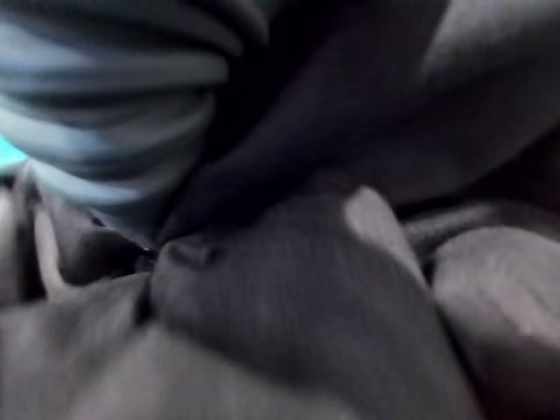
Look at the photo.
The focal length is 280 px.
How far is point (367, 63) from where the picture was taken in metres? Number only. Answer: 0.074
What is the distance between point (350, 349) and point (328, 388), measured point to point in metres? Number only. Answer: 0.010
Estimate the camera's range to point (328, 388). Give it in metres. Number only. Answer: 0.062
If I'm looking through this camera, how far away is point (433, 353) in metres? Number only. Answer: 0.062
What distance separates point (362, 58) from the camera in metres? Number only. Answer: 0.073
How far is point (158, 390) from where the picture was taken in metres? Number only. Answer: 0.064
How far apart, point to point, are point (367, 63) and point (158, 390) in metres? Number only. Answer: 0.098
